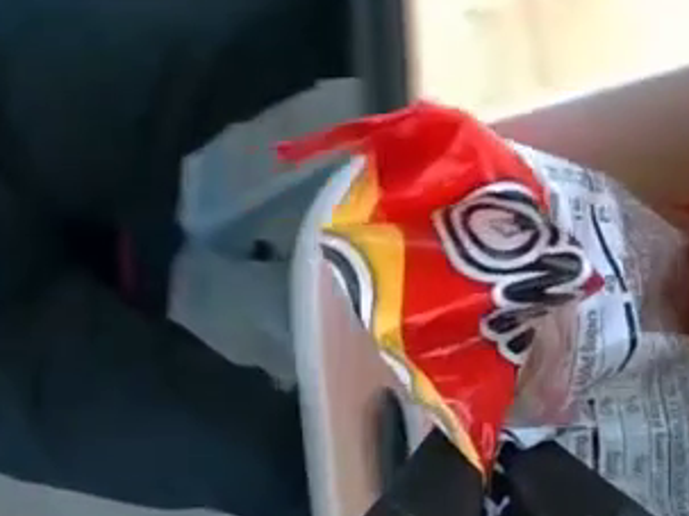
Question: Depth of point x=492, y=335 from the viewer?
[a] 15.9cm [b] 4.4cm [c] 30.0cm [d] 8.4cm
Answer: d

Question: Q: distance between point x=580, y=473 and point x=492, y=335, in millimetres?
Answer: 18mm.

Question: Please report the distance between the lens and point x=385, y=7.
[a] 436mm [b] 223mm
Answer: b

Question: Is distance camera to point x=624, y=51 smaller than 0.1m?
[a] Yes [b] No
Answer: b

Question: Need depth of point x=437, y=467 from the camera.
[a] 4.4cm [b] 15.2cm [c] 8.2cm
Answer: c

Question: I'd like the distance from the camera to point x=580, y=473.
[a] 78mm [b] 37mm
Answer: a

